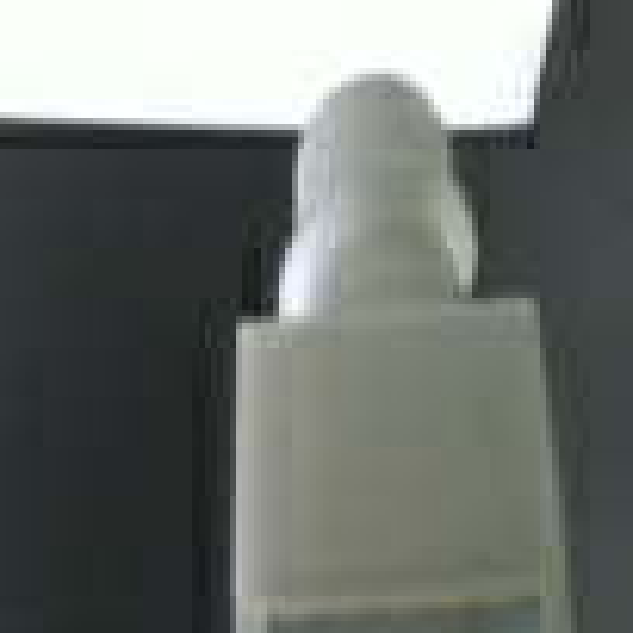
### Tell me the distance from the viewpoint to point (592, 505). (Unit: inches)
13.3 in.

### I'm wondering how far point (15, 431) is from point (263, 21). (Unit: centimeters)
That's roughly 12.9 cm.

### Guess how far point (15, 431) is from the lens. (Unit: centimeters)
Approximately 30.3 cm.

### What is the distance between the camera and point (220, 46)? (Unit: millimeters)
Its depth is about 221 mm.

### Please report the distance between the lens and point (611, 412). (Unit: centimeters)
Roughly 32.0 cm from the viewpoint.

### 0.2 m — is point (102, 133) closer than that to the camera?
no

